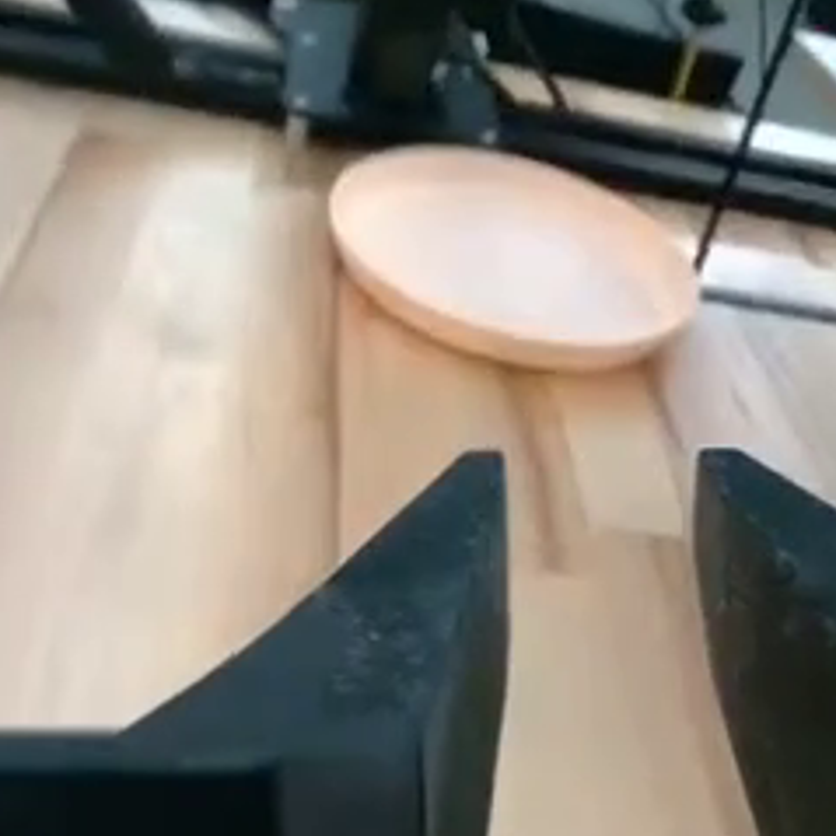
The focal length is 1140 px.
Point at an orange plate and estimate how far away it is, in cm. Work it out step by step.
Pixel: (494, 250)
Endpoints: (331, 206), (690, 313)
Apparent span = √((690 - 331)² + (313 - 206)²) = 375 px
Real span ≈ 18.1 cm
Depth = focal length · real span / apparent span = 1140 · 18.1 / 375 = 55.0 cm
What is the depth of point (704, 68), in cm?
146.3
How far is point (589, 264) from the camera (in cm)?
58.9
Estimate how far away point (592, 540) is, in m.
0.406
